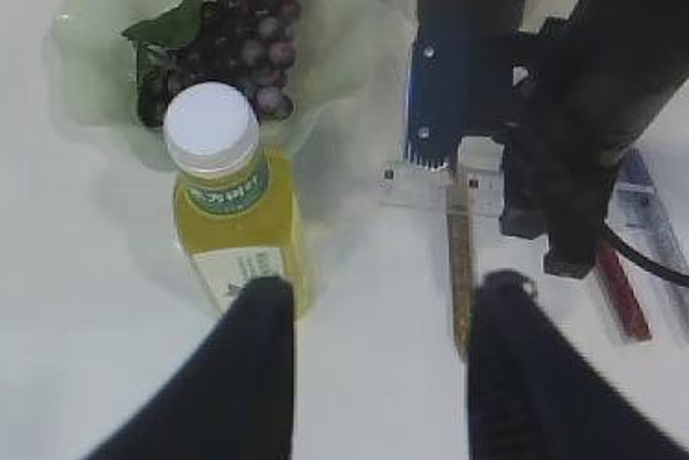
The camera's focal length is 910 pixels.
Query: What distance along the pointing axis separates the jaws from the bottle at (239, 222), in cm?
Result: 28.8cm ahead.
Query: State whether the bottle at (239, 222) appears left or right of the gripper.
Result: My answer: left.
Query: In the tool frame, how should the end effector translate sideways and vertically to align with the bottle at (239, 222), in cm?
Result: Move 6.5cm left and 14.1cm down.
